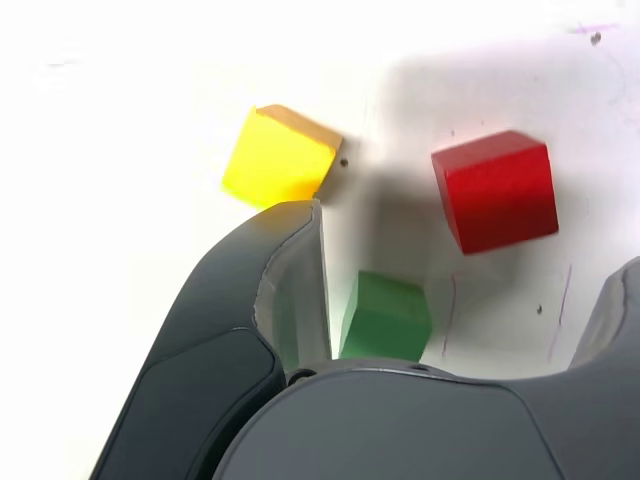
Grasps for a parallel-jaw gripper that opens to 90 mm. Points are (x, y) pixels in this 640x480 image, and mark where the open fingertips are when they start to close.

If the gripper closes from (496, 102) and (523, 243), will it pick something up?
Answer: Yes

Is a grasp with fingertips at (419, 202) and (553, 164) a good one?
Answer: Yes

